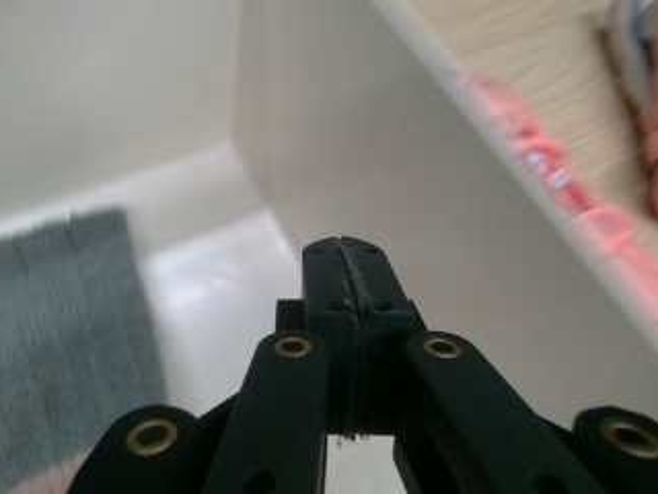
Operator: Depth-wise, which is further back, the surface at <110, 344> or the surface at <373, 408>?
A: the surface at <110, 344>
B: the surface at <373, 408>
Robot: A
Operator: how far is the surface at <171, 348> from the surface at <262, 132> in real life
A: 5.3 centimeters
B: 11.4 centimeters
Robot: B
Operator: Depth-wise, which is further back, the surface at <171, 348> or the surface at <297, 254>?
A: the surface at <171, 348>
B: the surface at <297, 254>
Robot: B
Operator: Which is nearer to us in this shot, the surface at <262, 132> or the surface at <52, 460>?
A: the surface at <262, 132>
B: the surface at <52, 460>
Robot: B
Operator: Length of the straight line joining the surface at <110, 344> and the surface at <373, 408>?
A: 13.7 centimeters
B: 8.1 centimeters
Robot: A
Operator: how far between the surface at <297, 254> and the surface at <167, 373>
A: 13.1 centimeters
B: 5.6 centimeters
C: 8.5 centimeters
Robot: C
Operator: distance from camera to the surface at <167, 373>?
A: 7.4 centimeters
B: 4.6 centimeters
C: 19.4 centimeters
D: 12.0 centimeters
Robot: C
